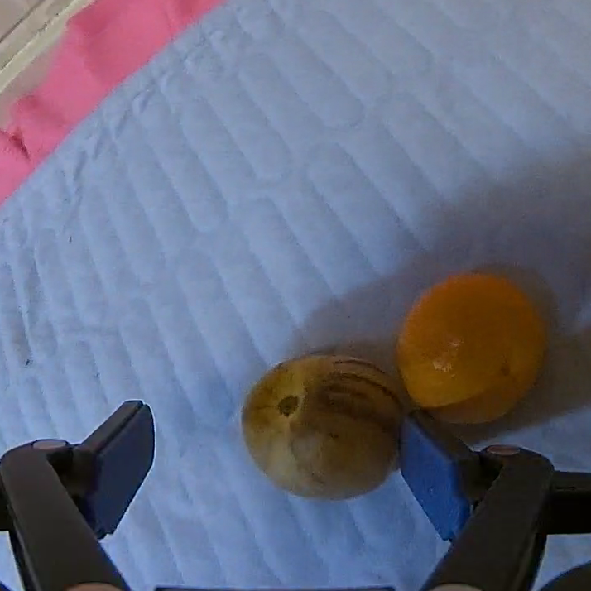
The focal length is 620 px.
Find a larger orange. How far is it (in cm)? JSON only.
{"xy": [471, 347], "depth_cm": 14.8}
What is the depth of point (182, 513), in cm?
19.9
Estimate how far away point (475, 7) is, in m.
0.213
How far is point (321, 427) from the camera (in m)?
0.155
